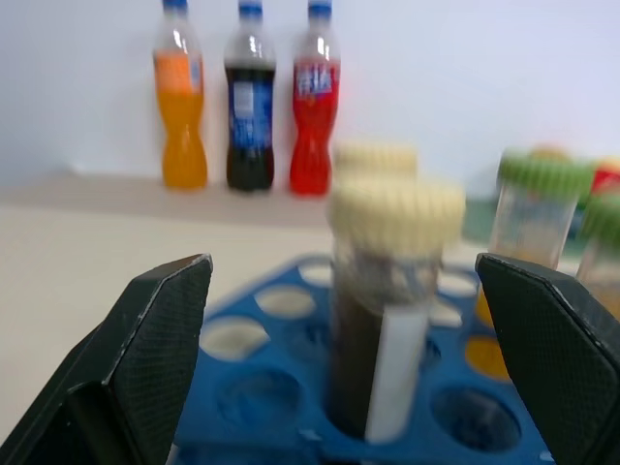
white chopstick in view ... Nope.
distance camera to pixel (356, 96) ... 55 centimetres.
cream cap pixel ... (397, 215)
